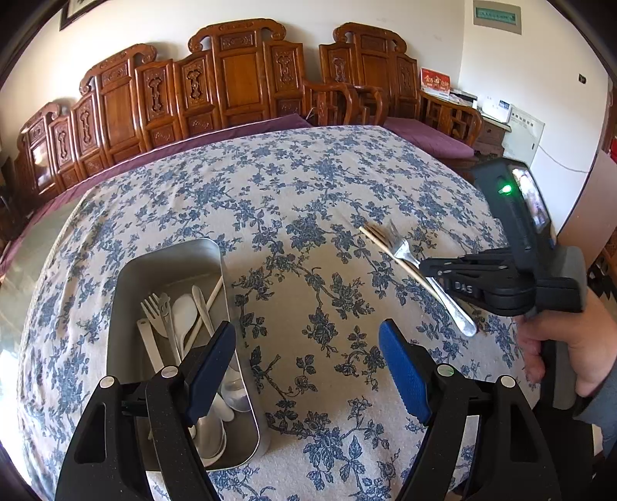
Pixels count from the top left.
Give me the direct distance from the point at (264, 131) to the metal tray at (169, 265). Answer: That's roughly 92.9 cm.
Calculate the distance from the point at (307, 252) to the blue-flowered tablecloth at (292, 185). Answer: 16.0 cm
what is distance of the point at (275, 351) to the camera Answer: Around 20.5 cm.
